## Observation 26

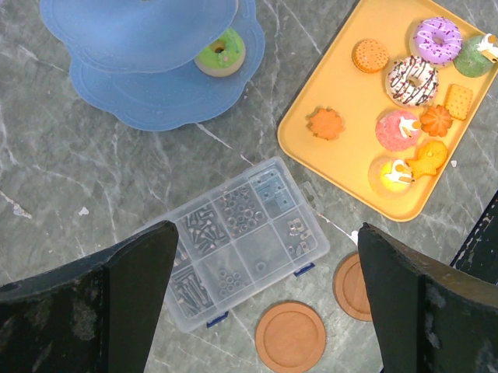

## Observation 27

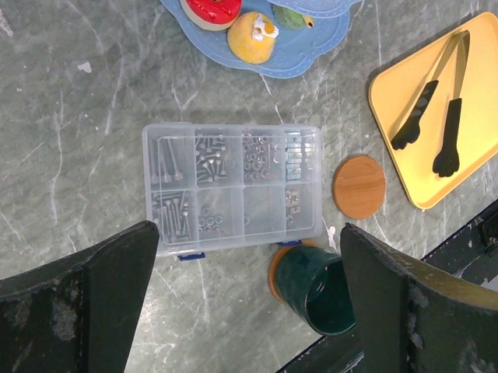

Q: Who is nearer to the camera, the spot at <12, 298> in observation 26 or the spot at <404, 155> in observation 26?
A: The spot at <12, 298> in observation 26.
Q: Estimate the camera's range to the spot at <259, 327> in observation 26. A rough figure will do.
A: 425 mm.
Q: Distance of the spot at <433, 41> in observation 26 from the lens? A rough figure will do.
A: 436 mm.
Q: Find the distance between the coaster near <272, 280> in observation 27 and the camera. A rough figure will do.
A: 429 mm.
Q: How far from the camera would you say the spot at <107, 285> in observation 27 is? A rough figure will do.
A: 102 mm.
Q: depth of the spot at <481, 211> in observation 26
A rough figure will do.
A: 438 mm.
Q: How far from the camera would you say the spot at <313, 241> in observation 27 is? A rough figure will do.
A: 453 mm.
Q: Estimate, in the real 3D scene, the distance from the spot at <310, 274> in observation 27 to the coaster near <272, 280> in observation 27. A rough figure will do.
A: 82 mm.
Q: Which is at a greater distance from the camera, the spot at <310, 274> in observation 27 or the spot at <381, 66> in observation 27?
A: The spot at <381, 66> in observation 27.
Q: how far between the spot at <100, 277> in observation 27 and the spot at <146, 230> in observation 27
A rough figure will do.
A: 39 mm.
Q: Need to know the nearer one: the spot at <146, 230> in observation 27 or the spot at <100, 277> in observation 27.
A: The spot at <100, 277> in observation 27.
